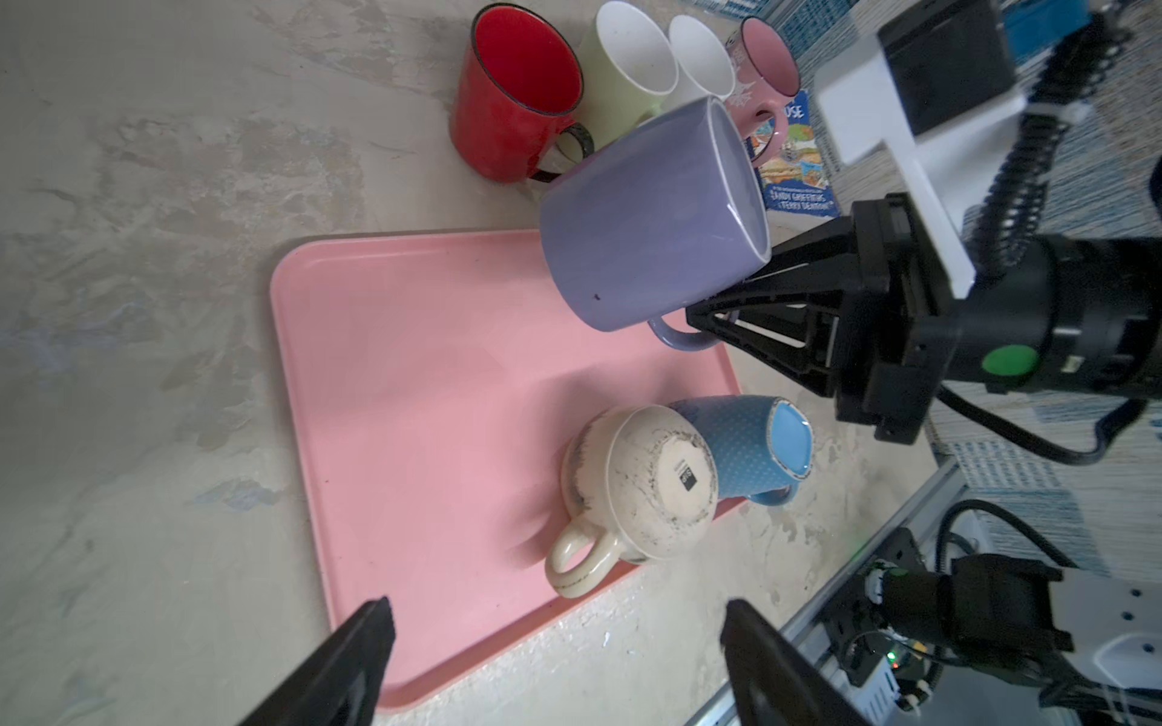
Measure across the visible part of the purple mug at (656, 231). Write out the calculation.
Real size ≈ 12.6 cm
Edge pixels: (616, 141), (708, 347)
Size in the image = sqrt((708 - 616)^2 + (347 - 141)^2) = 226 px
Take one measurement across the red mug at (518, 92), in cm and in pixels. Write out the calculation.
Real size ≈ 10.1 cm
Edge pixels: (454, 102), (583, 82)
Size in the image = sqrt((583 - 454)^2 + (102 - 82)^2) = 131 px
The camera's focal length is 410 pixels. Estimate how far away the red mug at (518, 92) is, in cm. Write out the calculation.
Depth = focal length * real size / size in the image = 410 * 10.1 / 131 = 31.6 cm
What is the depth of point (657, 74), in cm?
36.1
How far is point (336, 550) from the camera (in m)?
0.238
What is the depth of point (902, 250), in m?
0.170
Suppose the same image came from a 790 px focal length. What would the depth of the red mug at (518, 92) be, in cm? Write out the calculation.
Depth = focal length * real size / size in the image = 790 * 10.1 / 131 = 60.9 cm
